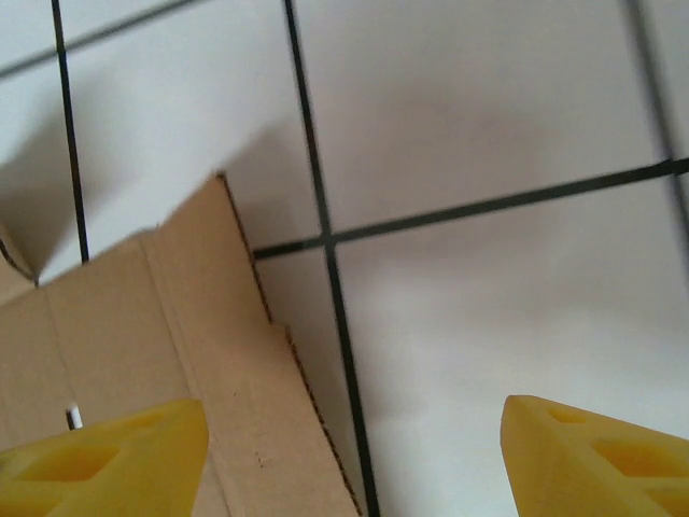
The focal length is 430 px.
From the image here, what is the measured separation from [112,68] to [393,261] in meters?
0.14

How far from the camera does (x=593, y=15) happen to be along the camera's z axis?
0.398ft

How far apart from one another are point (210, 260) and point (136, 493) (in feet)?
0.31

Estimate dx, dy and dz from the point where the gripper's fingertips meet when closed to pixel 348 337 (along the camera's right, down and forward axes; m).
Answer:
(-0.001, -0.010, 0.044)

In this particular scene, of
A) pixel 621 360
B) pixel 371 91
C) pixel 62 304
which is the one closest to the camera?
pixel 621 360

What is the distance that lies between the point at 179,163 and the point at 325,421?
0.11 m

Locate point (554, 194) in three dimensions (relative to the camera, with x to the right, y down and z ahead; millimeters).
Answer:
(61, -20, 122)

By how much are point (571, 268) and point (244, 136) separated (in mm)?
114

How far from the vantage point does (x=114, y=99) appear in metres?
0.17

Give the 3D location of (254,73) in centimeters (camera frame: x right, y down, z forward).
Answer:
(-3.2, -6.7, 15.0)

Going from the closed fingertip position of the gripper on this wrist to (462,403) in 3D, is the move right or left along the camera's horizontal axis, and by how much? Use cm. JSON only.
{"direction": "right", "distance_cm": 3.3}

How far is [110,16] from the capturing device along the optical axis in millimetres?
168

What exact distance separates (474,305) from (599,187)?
48 millimetres

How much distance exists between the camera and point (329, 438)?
138 mm

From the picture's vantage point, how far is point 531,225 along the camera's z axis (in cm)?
12.3

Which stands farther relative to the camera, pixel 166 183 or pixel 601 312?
pixel 166 183

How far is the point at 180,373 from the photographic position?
15.3 cm

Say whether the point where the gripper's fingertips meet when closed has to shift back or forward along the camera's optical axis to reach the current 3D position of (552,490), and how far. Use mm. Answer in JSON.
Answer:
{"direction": "back", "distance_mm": 22}

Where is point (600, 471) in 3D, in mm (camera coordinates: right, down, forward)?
(37, 30, 60)

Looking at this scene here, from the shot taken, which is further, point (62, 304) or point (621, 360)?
point (62, 304)

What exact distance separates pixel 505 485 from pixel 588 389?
0.120 feet

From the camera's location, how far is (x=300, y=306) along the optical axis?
0.465 ft

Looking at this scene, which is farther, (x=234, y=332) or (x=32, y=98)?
(x=32, y=98)

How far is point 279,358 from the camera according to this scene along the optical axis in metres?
0.14

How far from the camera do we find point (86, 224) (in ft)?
0.55

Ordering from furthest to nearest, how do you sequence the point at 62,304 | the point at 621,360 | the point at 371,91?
the point at 62,304
the point at 371,91
the point at 621,360

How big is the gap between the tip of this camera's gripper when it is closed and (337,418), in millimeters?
47
